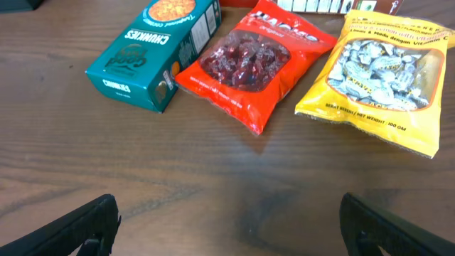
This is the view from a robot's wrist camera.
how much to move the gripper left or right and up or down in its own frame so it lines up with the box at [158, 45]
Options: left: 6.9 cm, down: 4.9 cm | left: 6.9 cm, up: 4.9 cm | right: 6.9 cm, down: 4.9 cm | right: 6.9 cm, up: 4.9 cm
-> left: 6.9 cm, up: 4.9 cm
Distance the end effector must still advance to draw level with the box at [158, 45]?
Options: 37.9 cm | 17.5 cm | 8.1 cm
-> 17.5 cm
